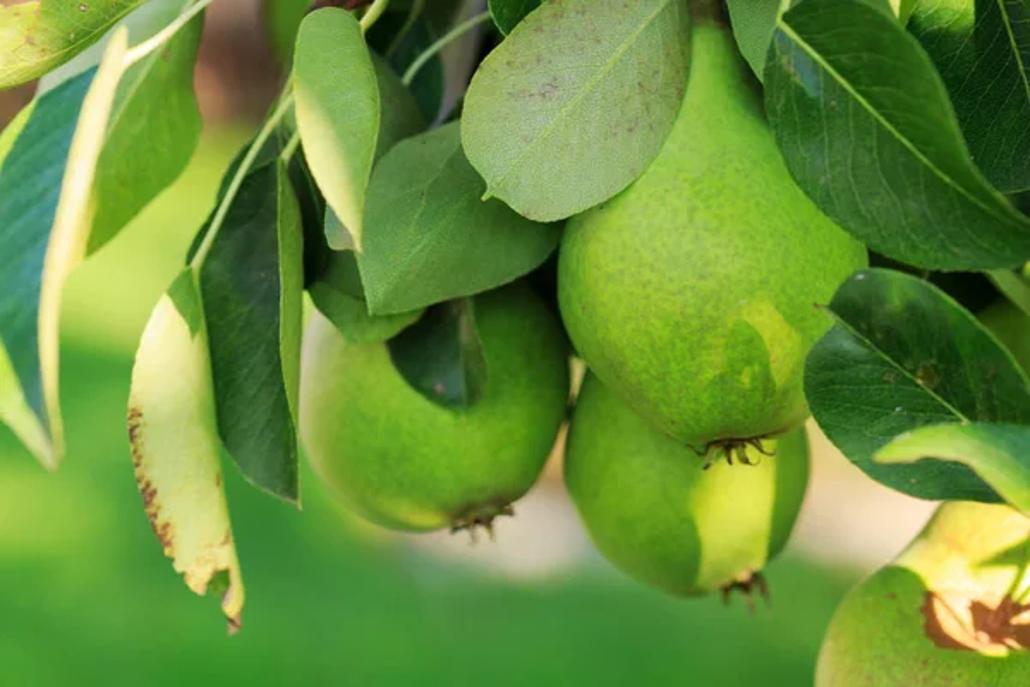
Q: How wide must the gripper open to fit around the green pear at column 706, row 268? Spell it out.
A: Six centimetres
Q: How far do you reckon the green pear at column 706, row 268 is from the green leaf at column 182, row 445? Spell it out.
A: Twelve centimetres
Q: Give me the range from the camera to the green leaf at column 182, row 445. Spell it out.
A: Forty-six centimetres
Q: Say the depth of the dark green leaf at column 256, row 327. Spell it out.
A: Forty-eight centimetres
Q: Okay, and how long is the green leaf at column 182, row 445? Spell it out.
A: Eight centimetres
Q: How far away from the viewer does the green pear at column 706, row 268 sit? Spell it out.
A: Forty-four centimetres
